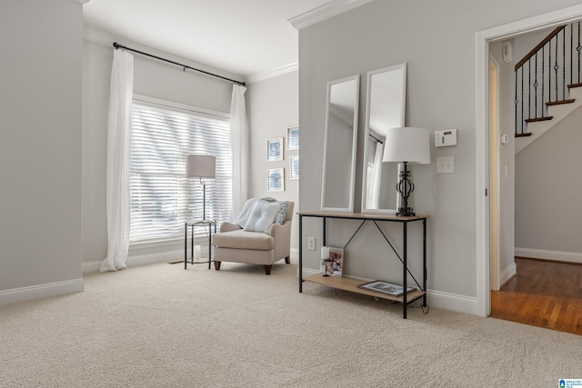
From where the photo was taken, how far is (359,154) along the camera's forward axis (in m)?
3.41

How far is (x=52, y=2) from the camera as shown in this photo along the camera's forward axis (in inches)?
129

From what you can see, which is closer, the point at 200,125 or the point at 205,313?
the point at 205,313

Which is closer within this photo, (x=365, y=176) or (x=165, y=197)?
(x=365, y=176)

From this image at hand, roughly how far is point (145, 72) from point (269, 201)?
2318 mm

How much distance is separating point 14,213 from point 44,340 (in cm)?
134

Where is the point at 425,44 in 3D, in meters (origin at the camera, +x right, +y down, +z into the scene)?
(1.10, -1.22, 3.00)

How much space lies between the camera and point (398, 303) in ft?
9.82

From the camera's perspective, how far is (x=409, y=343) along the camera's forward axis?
7.29ft

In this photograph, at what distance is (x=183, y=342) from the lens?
7.35 ft

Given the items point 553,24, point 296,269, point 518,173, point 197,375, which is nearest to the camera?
point 197,375

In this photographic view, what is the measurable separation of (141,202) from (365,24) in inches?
133

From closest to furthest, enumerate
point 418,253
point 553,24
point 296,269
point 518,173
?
point 553,24, point 418,253, point 296,269, point 518,173

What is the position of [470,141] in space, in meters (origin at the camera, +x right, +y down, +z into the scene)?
(1.35, -0.40, 2.75)

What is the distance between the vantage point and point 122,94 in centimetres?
439

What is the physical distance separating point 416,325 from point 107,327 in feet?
6.92

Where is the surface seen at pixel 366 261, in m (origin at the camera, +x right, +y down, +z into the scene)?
(0.69, 0.62, 3.35)

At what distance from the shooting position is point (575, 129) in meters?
4.77

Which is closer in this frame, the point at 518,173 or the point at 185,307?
the point at 185,307

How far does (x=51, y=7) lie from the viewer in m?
3.27

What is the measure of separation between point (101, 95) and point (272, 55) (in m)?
2.21

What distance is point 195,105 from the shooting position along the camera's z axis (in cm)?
527

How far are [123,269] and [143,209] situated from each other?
790 mm
